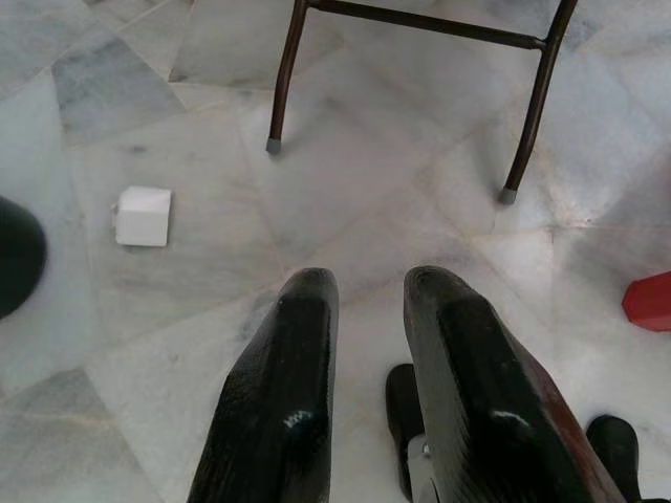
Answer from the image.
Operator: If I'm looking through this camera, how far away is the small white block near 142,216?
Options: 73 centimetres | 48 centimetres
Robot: 73 centimetres
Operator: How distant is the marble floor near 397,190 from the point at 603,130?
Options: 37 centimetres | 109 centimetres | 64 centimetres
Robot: 37 centimetres
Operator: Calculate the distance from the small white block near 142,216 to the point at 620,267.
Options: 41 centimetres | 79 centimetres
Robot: 79 centimetres
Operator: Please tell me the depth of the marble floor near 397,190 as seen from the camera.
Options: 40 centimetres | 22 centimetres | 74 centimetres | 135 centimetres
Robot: 74 centimetres
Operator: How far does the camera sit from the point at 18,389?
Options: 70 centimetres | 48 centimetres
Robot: 70 centimetres
